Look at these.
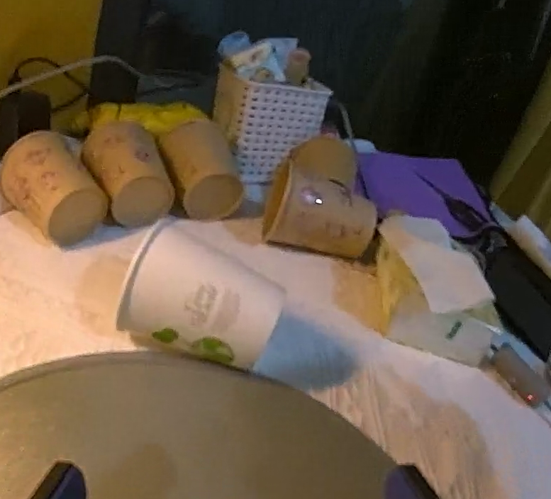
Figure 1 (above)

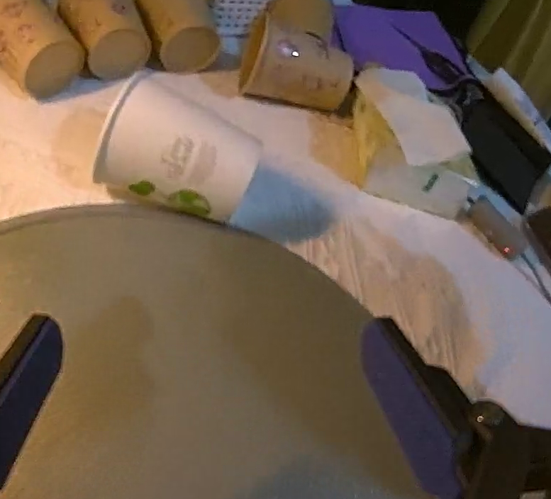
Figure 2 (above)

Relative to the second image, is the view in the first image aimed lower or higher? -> Higher.
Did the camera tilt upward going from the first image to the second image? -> No.
